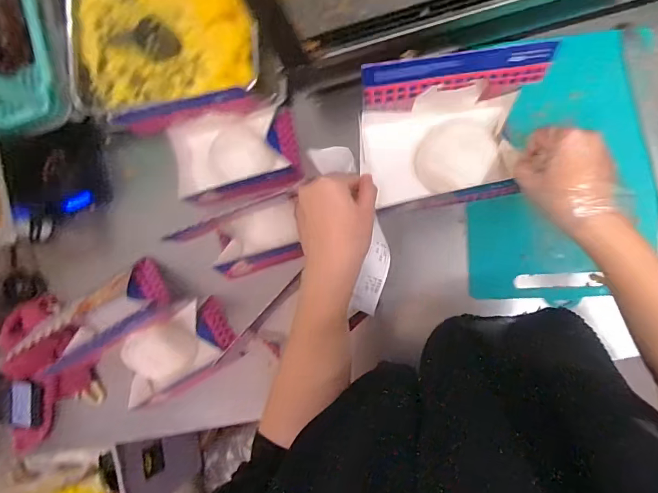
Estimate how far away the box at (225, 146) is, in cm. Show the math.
Opposite edges: (175, 168), (297, 141)
True size: about 17.9 cm
Size in pixels = sqrt((297 - 175)^2 + (168 - 141)^2) = 125 px
Focal length: about 440 px
Depth = focal length * true size / size in pixels = 440 * 17.9 / 125 = 63.0 cm
